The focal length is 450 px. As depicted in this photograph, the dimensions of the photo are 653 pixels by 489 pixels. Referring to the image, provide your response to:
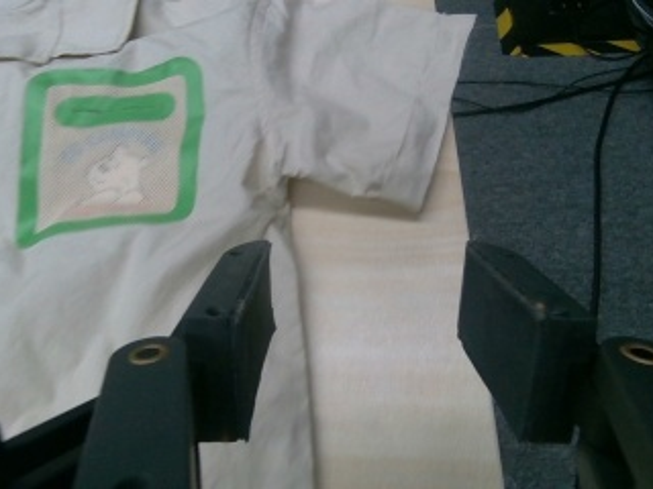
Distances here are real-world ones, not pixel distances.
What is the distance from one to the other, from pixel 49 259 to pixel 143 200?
50 millimetres

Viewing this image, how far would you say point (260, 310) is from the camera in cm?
8.9

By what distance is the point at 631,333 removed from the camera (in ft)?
2.69

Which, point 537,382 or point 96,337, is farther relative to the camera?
point 96,337

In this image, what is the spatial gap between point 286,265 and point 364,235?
3.6 cm

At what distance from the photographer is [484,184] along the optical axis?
1.01 meters

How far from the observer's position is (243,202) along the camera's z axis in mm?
210

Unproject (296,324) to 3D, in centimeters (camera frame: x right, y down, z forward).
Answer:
(-1.2, 3.2, 17.6)

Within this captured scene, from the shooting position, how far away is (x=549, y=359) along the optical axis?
71 millimetres

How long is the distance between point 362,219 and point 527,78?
116.5 cm

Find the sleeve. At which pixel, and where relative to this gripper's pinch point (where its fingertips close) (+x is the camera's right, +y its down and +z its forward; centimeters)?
(374, 113), offset (1.6, -7.4, 11.6)

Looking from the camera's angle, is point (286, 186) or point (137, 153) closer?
point (286, 186)

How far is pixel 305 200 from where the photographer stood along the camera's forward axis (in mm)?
206

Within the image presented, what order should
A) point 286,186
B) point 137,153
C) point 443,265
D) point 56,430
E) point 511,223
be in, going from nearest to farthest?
point 56,430
point 443,265
point 286,186
point 137,153
point 511,223

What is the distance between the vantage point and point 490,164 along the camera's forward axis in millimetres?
1035

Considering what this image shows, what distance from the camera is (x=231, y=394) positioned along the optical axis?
0.240ft

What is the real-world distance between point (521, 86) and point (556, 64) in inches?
5.06

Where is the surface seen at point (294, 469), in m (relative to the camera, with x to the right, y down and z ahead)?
(-0.011, 0.077, 0.151)
